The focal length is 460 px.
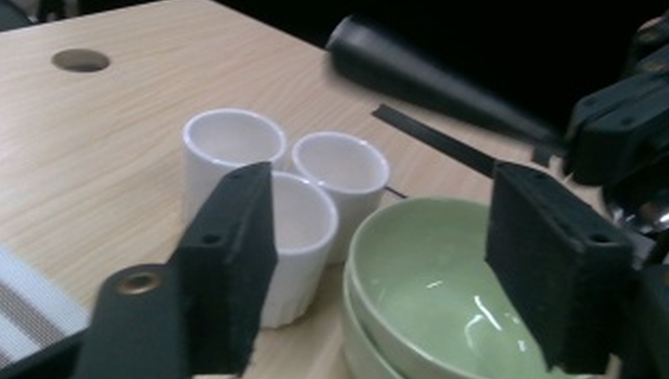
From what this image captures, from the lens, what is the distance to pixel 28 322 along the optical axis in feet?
0.778

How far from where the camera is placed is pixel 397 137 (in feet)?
1.537

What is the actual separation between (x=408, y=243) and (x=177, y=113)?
0.251 meters

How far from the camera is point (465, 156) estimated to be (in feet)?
1.550

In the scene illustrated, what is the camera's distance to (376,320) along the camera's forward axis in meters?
0.190

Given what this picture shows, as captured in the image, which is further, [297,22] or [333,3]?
[297,22]

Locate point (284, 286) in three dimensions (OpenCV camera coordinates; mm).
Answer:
(-26, 50, 240)

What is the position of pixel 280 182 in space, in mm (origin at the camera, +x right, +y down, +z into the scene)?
(-31, -5, 269)

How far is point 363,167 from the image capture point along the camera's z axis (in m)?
0.311

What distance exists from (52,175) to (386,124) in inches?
12.04

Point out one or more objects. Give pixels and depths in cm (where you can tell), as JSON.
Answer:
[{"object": "handle", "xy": [439, 90]}, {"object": "shiny spoon bowl", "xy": [655, 218], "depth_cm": 15.0}]

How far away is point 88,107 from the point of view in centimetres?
38.5

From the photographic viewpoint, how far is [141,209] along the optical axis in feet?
1.029

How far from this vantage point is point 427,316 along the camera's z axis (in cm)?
27.1

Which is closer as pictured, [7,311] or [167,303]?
[167,303]

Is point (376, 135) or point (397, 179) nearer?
point (397, 179)

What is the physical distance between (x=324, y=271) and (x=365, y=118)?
0.721 feet

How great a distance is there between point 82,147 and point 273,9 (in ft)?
3.549
